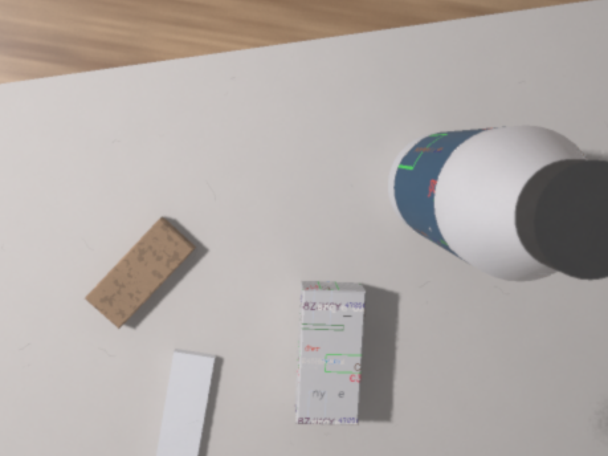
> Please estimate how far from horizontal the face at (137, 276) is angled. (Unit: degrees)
About 0°
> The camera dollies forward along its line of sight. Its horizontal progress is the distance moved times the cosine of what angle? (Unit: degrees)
About 82°
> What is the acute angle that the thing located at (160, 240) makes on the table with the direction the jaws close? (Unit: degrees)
About 47°
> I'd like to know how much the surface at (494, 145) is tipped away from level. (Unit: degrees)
About 68°
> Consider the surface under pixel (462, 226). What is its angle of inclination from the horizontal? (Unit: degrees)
About 68°
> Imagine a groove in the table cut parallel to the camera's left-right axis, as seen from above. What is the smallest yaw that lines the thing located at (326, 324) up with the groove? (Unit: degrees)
About 87°
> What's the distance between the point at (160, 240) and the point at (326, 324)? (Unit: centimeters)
About 8.4 cm
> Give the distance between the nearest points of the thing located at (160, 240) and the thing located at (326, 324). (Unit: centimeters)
About 5.2 cm
